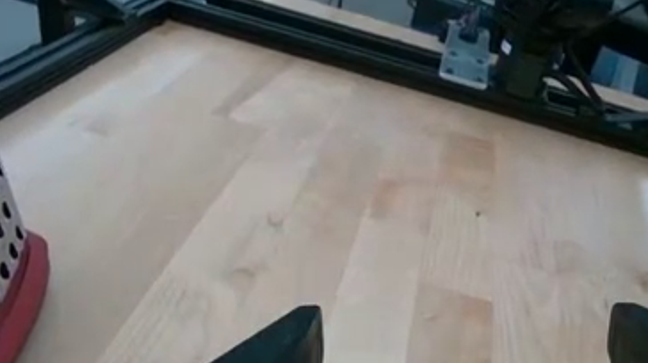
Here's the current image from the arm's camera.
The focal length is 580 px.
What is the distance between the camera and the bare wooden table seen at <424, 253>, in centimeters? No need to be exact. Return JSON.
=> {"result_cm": 38}
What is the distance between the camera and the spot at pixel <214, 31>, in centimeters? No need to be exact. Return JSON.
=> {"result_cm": 62}
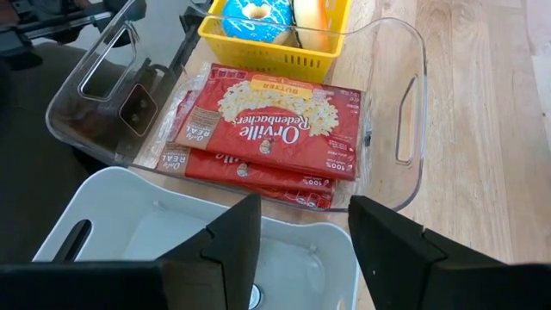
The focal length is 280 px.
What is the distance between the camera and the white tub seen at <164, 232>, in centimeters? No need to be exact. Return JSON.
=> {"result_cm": 25}
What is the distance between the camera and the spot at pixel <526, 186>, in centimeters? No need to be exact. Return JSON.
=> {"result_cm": 27}
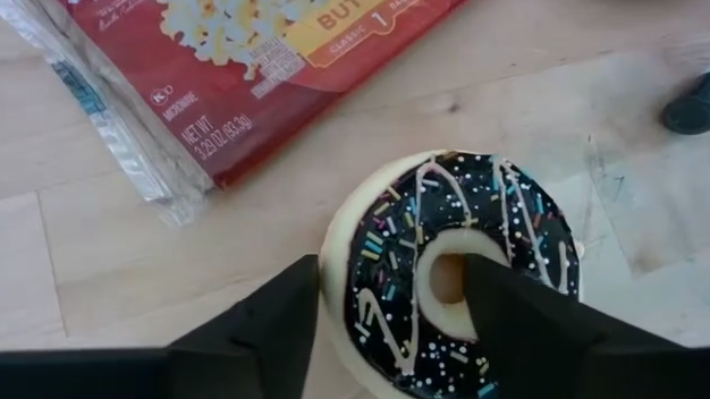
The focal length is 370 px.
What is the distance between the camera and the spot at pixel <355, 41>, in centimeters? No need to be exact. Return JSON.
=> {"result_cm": 13}
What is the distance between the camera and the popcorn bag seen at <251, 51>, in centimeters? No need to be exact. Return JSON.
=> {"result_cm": 12}
